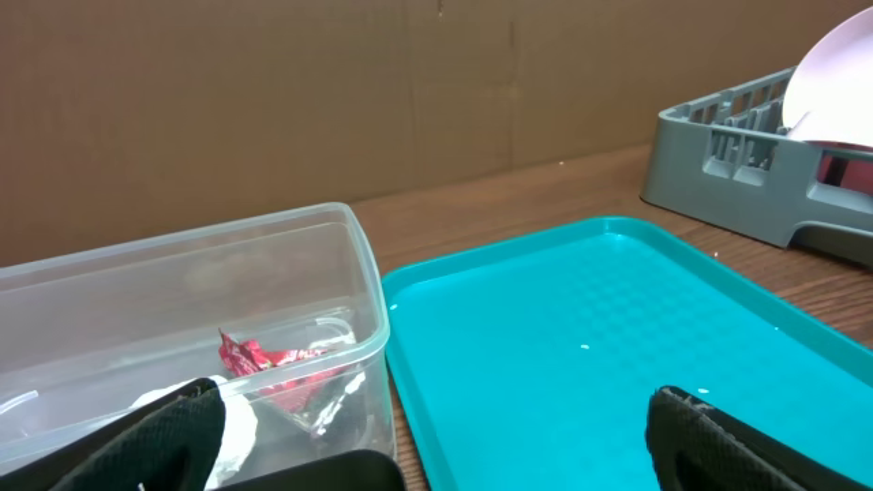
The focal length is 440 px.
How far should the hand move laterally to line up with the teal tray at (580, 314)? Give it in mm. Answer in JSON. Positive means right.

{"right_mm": 121}

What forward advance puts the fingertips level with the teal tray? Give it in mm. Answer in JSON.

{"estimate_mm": 239}

